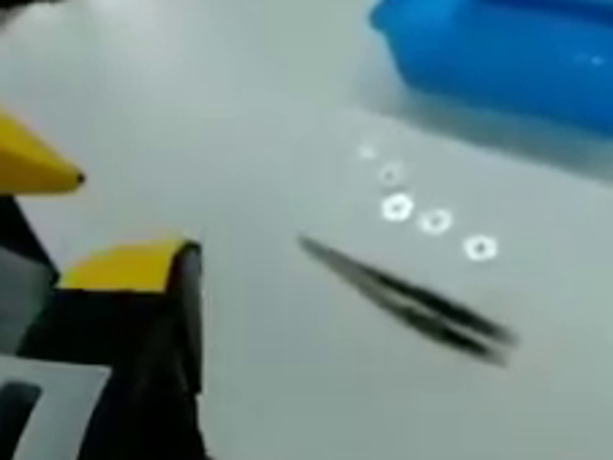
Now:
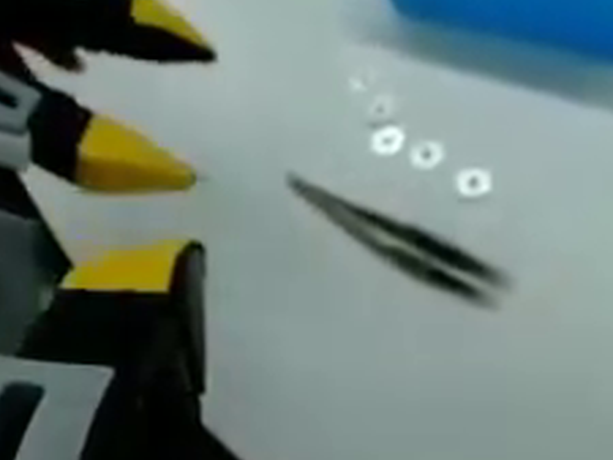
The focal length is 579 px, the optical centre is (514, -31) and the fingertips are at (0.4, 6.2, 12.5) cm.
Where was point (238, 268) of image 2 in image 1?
[244, 320]
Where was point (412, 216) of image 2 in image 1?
[422, 278]
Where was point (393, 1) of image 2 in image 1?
[402, 73]
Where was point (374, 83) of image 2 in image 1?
[383, 151]
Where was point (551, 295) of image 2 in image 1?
[555, 353]
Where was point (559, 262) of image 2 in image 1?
[562, 323]
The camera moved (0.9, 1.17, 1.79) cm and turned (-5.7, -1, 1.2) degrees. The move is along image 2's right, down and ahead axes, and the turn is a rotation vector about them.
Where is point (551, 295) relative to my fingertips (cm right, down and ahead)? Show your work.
In image 1: (555, 353)
Lens distortion: too large to triangulate
Depth by eye: about 19.5 cm
Right of the camera: about 1.4 cm
Down from the camera: about 12.4 cm
Offset = (right, down, depth) - fingertips = (1.4, 12.4, 19.5) - (0.4, 6.2, 12.5) = (1.0, 6.2, 7.0) cm
Between the fingers? no
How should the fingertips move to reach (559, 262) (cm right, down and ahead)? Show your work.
In image 1: (562, 323)
Lens distortion: too large to triangulate
Depth by eye: about 20.5 cm
Right of the camera: about 1.8 cm
Down from the camera: about 11.4 cm
Offset = (right, down, depth) - fingertips = (1.8, 11.4, 20.5) - (0.4, 6.2, 12.5) = (1.4, 5.2, 8.0) cm
Between the fingers? no
